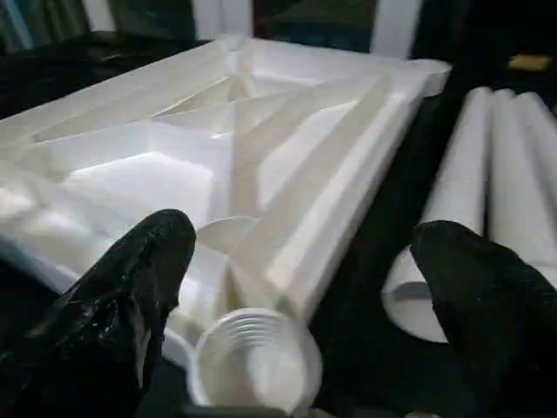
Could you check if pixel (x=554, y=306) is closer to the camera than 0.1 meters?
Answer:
yep
